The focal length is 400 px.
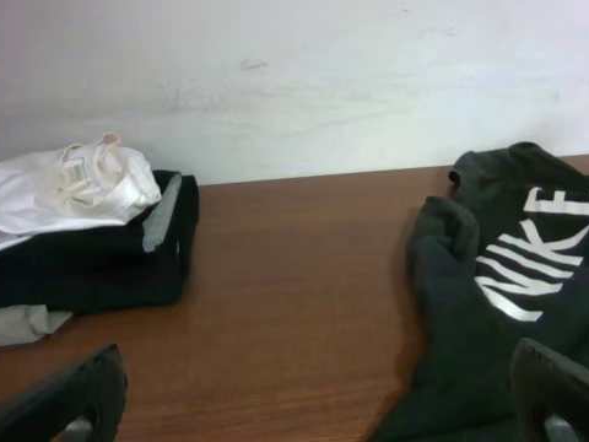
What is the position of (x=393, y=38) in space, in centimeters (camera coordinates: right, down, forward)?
(13.6, -25.0, 53.8)

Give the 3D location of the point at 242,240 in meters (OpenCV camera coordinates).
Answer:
(-0.062, 0.023, 0.484)

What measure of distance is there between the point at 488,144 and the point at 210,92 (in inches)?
17.06

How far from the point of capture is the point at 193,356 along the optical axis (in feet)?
1.08

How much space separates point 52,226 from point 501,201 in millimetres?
502

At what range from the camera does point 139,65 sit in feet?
1.82

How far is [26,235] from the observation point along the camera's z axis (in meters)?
0.40

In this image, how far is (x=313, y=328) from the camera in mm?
345

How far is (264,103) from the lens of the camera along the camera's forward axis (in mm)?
579

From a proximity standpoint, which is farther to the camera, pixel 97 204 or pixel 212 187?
pixel 212 187

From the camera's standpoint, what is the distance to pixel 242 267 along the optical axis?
43.5 centimetres

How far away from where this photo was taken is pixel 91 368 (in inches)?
3.32

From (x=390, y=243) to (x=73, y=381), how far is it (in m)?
0.40

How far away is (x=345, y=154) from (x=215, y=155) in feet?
0.66

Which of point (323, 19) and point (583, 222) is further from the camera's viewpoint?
point (323, 19)

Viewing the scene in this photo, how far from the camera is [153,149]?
24.03 inches

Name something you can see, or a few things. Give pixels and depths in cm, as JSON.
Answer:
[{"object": "white wall", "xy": [319, 74], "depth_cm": 56.0}]
